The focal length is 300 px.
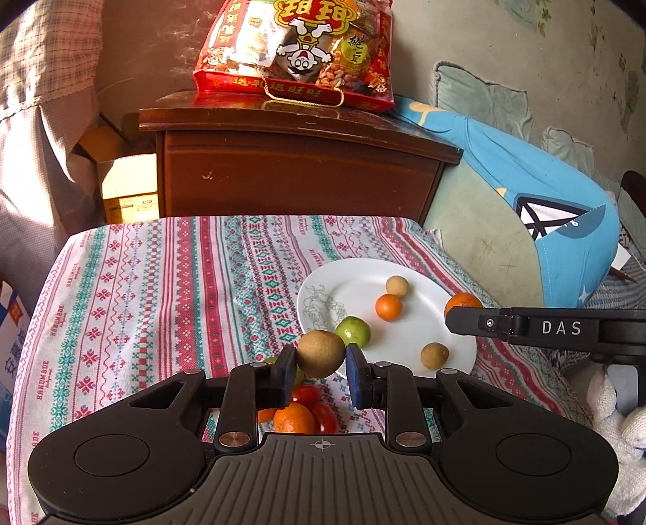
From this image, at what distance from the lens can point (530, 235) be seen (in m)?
0.339

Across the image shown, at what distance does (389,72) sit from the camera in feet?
1.642

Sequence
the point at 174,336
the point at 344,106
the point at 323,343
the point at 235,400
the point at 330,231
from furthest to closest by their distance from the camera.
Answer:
the point at 344,106, the point at 330,231, the point at 174,336, the point at 323,343, the point at 235,400

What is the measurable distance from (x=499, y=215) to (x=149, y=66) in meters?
0.827

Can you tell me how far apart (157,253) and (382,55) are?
54.9cm

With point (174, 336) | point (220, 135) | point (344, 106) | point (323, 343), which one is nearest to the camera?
point (323, 343)

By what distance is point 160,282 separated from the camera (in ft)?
0.980

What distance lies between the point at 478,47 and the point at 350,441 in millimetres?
1099

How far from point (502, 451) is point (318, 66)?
0.610m

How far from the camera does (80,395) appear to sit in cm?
17.4

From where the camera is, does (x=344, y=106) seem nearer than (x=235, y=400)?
No

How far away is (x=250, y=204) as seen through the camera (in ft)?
1.374

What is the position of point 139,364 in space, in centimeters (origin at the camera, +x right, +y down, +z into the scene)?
(-15.7, 7.3, 21.4)

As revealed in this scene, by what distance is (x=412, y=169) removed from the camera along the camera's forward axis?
0.459 meters

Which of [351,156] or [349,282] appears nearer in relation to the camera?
[349,282]

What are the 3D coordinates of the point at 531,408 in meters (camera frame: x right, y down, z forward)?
(0.057, 0.036, 0.063)

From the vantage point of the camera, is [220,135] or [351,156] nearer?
[220,135]

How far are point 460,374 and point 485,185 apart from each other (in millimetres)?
418

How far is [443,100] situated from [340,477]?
775mm

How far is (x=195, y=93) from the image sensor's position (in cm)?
44.8

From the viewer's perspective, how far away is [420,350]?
0.974 feet

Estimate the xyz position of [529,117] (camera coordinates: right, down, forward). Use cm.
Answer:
(70.8, -55.7, 75.3)

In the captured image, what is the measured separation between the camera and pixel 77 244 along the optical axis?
0.973 ft
